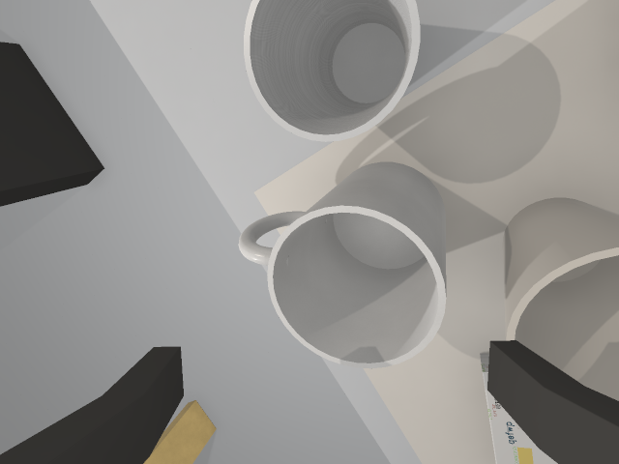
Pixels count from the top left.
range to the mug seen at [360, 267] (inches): 10.7
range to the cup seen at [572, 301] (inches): 8.6
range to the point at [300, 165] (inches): 10.7
